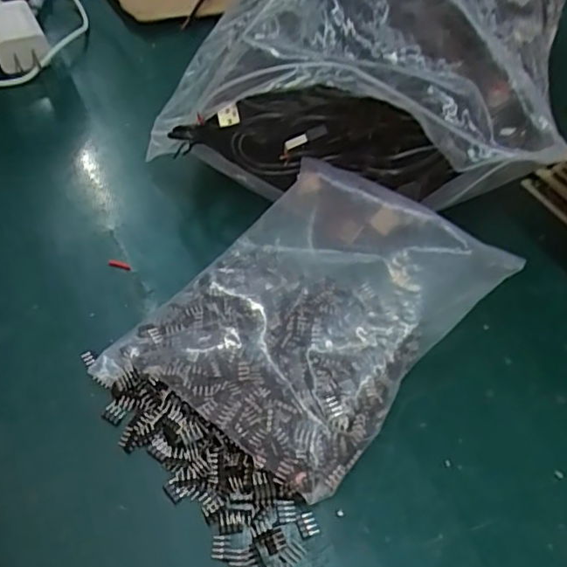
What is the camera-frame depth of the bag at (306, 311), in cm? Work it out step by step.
Opposite edges: (90, 372), (521, 259)
Actual size parallel to the image plane ~ 22.0 cm
Size in pixels = sqrt((521 - 90)**2 + (372 - 259)**2) = 446 px
Focal length ~ 560 px
Distance = focal length * actual size / size in pixels = 560 * 22.0 / 446 = 27.6 cm
